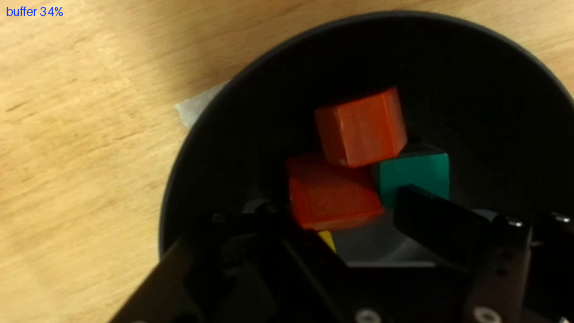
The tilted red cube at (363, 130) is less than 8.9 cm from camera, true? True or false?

false

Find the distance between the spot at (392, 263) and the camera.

19.2 cm

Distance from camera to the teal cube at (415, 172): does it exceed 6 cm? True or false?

true

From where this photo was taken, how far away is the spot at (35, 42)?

16.0 cm

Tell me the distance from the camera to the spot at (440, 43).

12.2 cm

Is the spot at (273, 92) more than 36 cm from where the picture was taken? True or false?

false

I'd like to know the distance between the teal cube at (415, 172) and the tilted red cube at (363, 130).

3.1 cm

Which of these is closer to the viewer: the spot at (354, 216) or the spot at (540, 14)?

the spot at (354, 216)

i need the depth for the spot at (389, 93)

13.3 cm

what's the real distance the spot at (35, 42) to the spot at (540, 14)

25.7 cm

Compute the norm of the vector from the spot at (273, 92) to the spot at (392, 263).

12.1 cm

